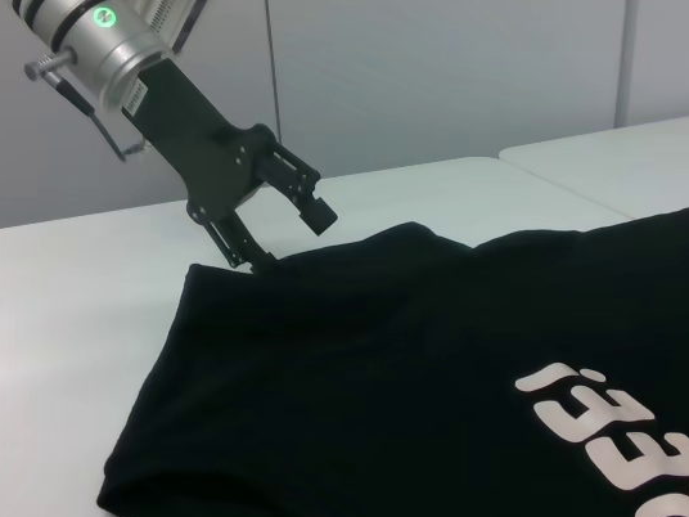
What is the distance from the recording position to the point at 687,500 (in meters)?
0.318

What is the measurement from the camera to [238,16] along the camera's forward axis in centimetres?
79.2

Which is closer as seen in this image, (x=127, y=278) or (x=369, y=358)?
(x=369, y=358)

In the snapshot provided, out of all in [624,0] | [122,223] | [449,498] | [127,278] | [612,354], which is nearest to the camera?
[449,498]

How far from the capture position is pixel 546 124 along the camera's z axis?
0.891 metres

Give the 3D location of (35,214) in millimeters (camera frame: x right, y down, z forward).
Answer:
(-335, -48, 867)

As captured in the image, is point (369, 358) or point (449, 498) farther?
point (369, 358)

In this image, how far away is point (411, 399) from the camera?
0.403 metres

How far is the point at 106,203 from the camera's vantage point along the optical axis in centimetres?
87.4

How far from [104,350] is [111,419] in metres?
0.078

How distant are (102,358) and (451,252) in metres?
0.248

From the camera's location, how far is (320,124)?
84.3 cm

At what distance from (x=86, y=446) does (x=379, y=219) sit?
0.334m

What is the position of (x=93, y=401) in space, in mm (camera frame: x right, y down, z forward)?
(-136, 78, 430)

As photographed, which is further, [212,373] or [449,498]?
[212,373]

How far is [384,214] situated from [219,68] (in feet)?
0.865

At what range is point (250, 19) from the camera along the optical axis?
0.795 metres

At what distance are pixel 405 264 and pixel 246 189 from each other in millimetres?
135

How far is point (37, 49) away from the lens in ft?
2.621

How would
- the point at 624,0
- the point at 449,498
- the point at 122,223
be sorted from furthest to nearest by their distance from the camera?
the point at 624,0 → the point at 122,223 → the point at 449,498

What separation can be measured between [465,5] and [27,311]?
534 mm

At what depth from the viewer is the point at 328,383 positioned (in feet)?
1.383

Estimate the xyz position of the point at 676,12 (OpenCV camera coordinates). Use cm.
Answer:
(36.9, -27.3, 86.8)
